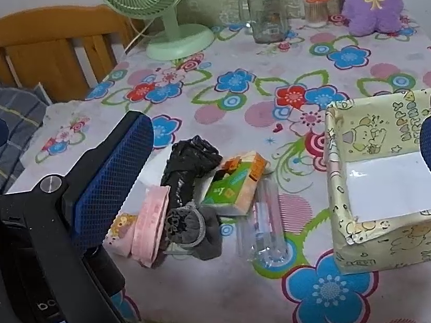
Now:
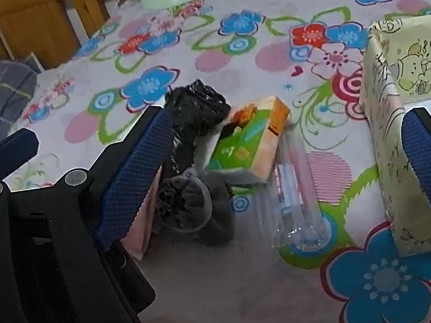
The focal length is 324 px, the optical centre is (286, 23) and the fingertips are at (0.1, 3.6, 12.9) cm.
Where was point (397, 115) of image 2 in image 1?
[333, 176]
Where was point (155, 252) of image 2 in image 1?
[160, 262]
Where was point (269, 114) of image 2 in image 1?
[250, 166]
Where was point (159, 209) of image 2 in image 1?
[167, 229]
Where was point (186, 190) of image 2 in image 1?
[187, 217]
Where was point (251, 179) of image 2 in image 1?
[235, 212]
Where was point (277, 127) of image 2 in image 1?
[256, 175]
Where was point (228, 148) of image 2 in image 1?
[219, 188]
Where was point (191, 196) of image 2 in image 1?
[191, 221]
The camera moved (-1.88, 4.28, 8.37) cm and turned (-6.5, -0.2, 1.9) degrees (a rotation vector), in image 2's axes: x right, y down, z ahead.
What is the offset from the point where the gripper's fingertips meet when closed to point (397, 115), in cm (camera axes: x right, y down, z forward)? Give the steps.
In image 1: (333, 176)
Lens distortion: noticeable, but triangulation still works here
With the camera's turn undone = (333, 176) rotated by (6.5, 0.2, -1.9) degrees = (336, 132)
Disparity in x = 336 − 397 = -61 px
Pixels from centre = 336 − 286 = 50 px
Depth = (focal length × move right − pixels from centre × move ahead) ÷ disparity = (324 × (-1.88) − 50 × 8.37) ÷ (-61) = (-609.12 − 418.5) ÷ (-61) = -1027.62 ÷ (-61) = 16.8 cm
Right of the camera ≈ 6.2 cm
Down from the camera ≈ 5.1 cm
Offset = (right, down, depth) − fingertips = (6.2, 5.1, 16.8) − (0.1, 3.6, 12.9) = (6.1, 1.5, 3.9) cm
Between the fingers? no
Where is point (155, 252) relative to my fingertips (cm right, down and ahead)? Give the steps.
In image 1: (160, 262)
Lens distortion: too large to triangulate
Estimated depth ≈ 19.0 cm
Right of the camera ≈ -10.2 cm
Down from the camera ≈ 17.8 cm
Offset = (right, down, depth) − fingertips = (-10.2, 17.8, 19.0) − (0.1, 3.6, 12.9) = (-10.3, 14.2, 6.1) cm
Between the fingers? no
